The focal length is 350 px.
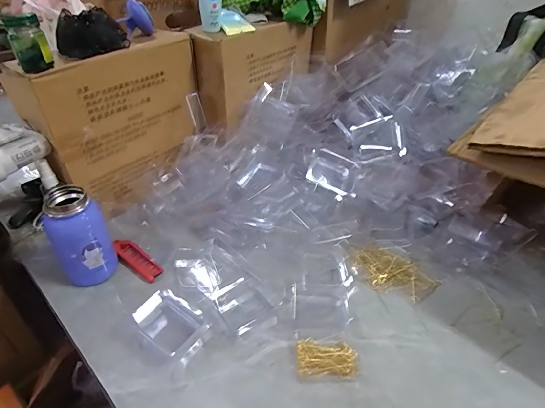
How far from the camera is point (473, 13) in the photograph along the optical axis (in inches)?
33.81

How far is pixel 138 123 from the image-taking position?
60.1 centimetres

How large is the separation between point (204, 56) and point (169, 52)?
6.2 cm

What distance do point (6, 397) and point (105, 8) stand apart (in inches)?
31.96

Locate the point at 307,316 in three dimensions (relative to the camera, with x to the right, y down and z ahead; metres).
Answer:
(0.046, 0.152, 0.474)

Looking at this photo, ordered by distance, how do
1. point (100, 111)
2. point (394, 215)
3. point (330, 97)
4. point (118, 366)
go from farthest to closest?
1. point (330, 97)
2. point (394, 215)
3. point (100, 111)
4. point (118, 366)

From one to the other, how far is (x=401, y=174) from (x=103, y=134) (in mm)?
542

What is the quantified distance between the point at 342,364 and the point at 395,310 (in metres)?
0.124

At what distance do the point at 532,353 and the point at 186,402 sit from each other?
0.421 m

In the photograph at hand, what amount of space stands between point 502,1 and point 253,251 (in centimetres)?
80.5

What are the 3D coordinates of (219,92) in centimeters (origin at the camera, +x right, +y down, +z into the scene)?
(-10.1, -20.7, 64.2)

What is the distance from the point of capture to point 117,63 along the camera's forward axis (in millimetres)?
528

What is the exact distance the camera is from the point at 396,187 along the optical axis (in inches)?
26.48

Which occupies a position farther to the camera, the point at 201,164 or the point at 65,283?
the point at 201,164

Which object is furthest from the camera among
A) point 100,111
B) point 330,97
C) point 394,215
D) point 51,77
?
point 330,97

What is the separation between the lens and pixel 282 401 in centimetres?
38.9

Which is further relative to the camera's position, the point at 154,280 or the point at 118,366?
the point at 154,280

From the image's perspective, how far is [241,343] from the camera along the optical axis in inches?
17.47

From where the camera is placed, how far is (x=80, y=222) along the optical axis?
0.441 meters

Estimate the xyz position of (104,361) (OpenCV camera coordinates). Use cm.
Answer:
(-20.6, 19.3, 41.1)

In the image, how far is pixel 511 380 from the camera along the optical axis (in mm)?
423

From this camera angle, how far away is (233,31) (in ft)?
2.115

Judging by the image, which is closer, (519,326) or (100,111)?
(519,326)
